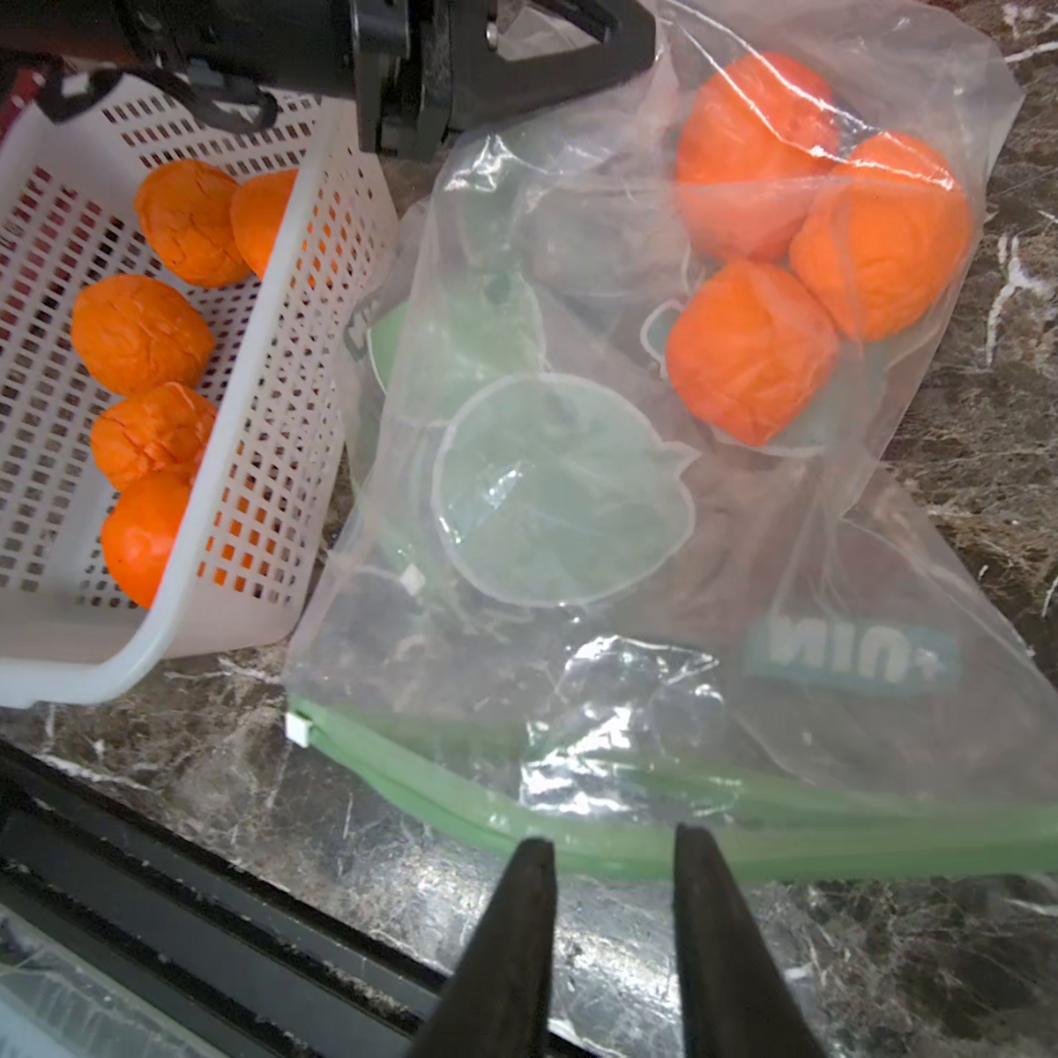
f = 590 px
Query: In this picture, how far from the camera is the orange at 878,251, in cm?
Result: about 21.2 cm
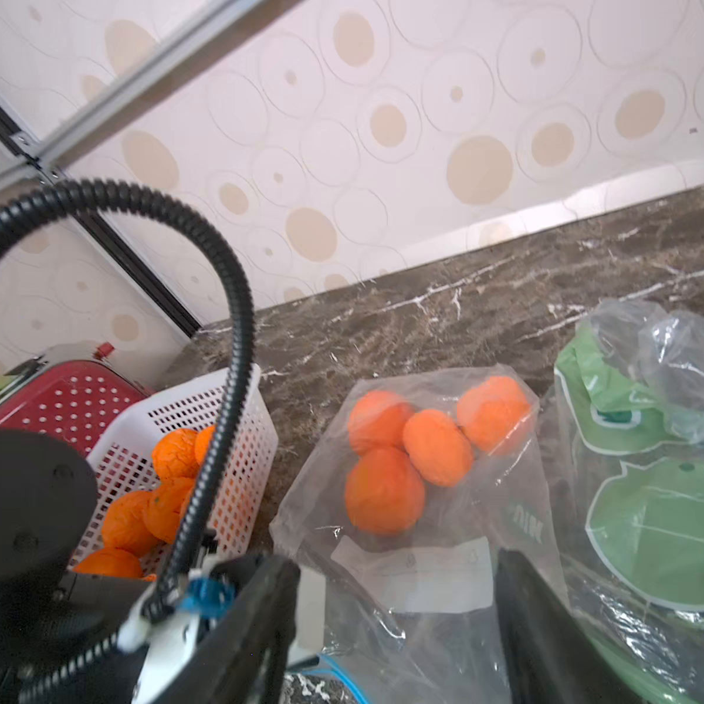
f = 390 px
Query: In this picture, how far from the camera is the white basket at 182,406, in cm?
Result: about 54.7 cm
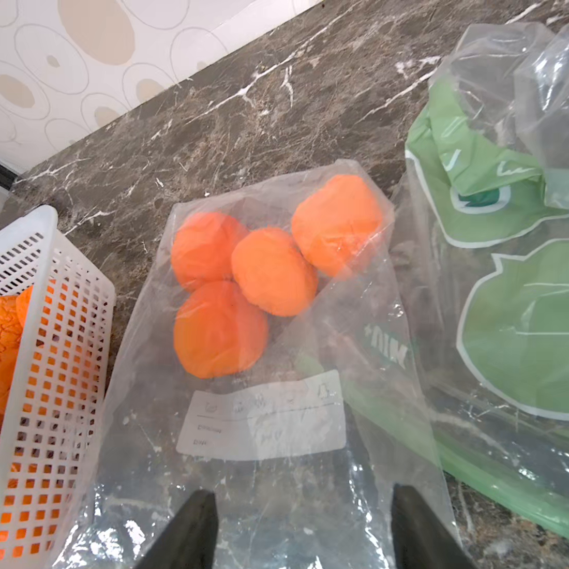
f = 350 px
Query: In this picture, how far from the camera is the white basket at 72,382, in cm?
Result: about 33.2 cm
